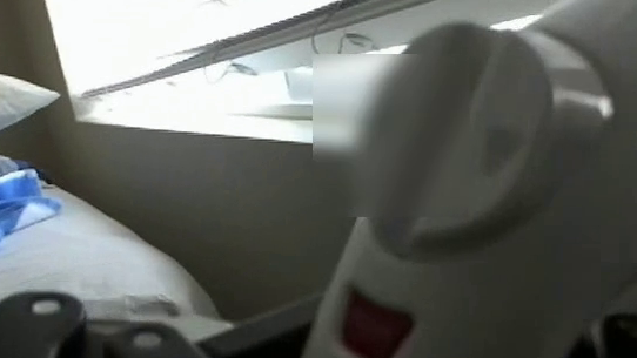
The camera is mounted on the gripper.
### Looking at this photo, would you say the spot at (209, 351) is nearer to the camera than the spot at (281, 181)?
Yes.

### Depth reading at the spot at (241, 143)?
92.3 centimeters.

### depth of the spot at (87, 186)
189.2 centimeters.

### What is the depth value of the spot at (514, 294)?
11.1 centimeters.

### Depth reading at the spot at (64, 243)?
95.2 centimeters.

### how far between the spot at (281, 181) and the spot at (64, 243)
28.3 centimeters.

